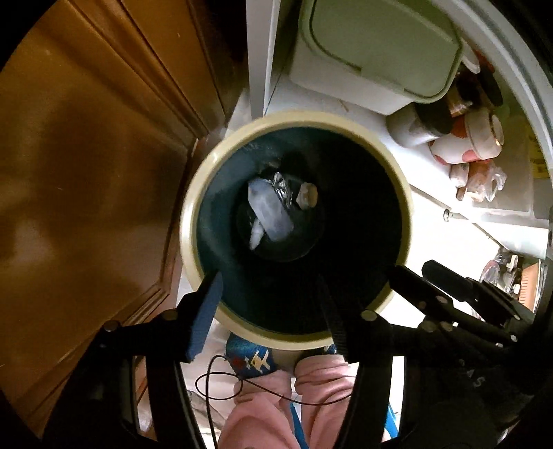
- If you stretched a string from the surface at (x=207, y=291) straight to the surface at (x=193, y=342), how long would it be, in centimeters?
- About 3 cm
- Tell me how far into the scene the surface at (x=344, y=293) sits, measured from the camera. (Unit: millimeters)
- About 88 mm
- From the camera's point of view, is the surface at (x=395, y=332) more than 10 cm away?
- No
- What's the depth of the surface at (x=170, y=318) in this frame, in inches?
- About 3 in
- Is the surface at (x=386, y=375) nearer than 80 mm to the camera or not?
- Yes
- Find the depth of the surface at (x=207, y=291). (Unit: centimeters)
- About 10 cm
